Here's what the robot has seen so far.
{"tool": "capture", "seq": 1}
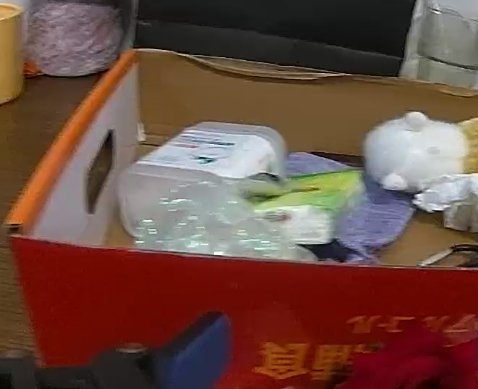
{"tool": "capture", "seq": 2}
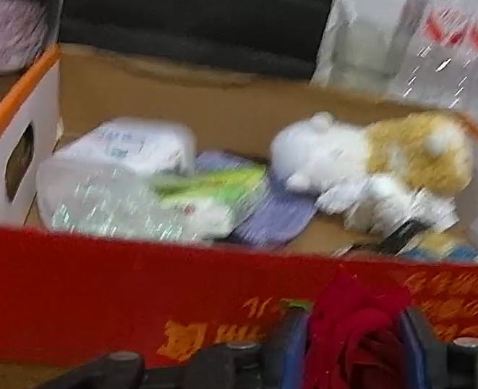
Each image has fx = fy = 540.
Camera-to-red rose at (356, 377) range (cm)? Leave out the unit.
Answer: 13.1
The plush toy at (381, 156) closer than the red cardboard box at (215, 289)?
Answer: No
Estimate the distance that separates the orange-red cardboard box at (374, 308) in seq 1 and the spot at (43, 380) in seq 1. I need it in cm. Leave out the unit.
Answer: 12.0
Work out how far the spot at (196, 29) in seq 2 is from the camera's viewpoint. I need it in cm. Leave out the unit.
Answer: 49.2
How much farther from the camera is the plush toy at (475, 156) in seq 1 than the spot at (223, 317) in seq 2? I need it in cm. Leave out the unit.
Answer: 11.7
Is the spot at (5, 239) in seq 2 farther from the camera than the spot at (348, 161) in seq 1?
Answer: No
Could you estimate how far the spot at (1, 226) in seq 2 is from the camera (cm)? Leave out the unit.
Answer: 17.2
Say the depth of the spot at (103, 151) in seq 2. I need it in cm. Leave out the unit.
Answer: 28.4
